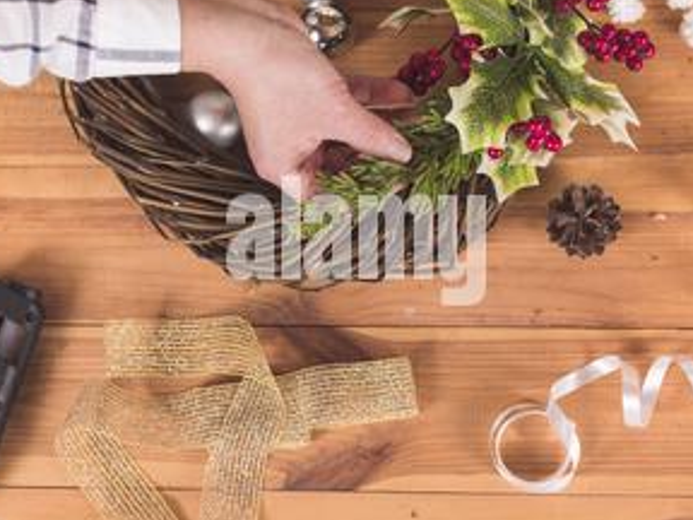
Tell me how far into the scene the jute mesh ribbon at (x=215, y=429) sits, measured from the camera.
92.3 centimetres
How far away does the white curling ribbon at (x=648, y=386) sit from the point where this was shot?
91.3 centimetres
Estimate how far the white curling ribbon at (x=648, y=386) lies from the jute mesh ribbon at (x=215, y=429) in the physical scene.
23.4 centimetres
